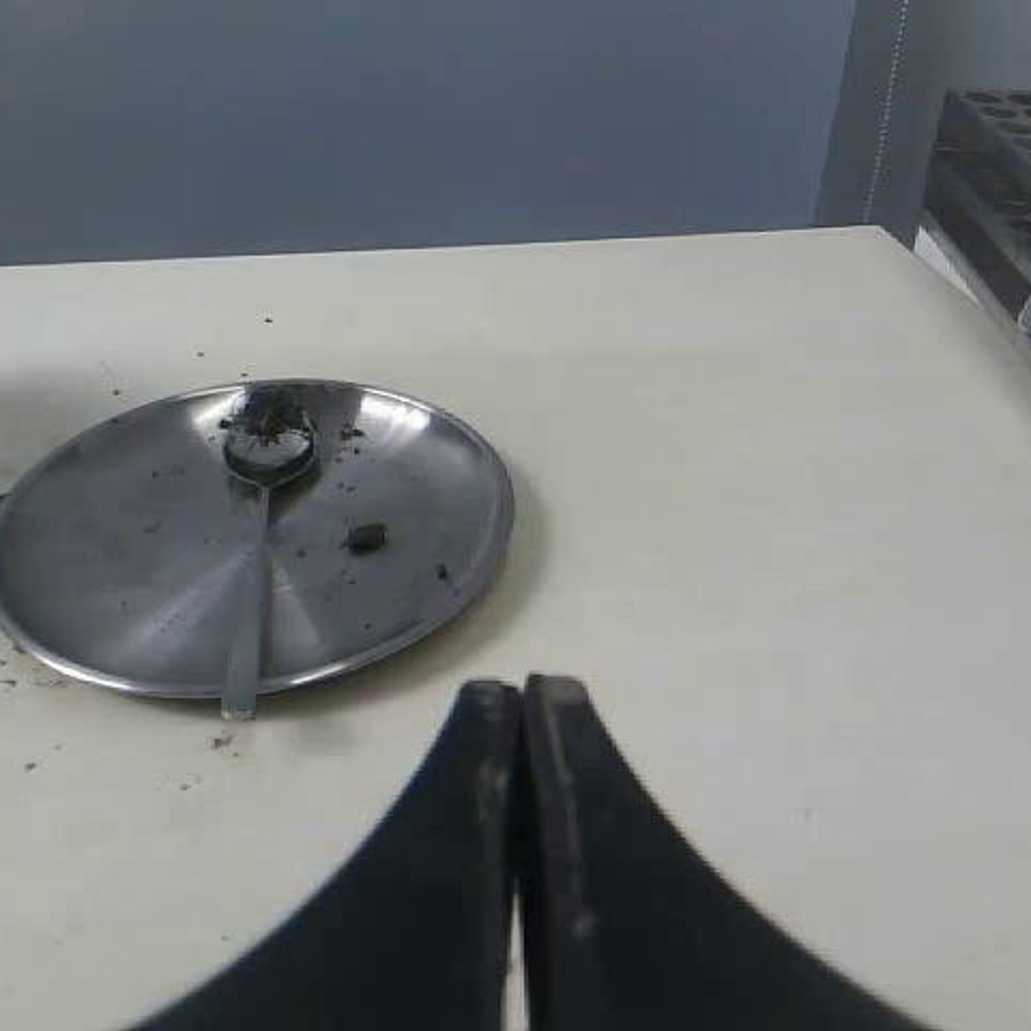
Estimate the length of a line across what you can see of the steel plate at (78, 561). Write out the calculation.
Physical size ≈ 19.9 cm
Edge pixels: (11, 637), (484, 438)
Size in pixels = sqrt((484 - 11)^2 + (637 - 438)^2) = 513 px
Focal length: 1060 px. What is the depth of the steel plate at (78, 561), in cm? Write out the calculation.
Distance = focal length * physical size / size in pixels = 1060 * 19.9 / 513 = 41.1 cm
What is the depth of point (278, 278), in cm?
64.8
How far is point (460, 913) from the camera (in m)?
0.072
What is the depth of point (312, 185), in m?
0.888
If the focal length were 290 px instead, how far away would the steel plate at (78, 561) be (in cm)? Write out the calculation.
Distance = focal length * physical size / size in pixels = 290 * 19.9 / 513 = 11.2 cm
